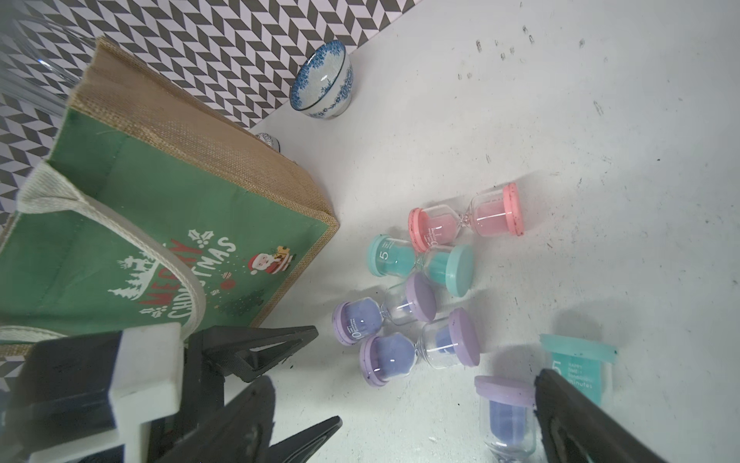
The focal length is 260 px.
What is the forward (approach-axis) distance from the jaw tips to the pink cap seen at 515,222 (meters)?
about 0.137 m
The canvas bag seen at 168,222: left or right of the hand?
left
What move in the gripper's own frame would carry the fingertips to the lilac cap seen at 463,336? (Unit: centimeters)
right by 5.7 cm, down by 6.3 cm and forward by 8.7 cm
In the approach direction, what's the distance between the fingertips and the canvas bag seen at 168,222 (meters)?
about 0.160 m
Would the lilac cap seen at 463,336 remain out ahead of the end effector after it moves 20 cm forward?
no
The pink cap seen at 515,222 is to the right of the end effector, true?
yes
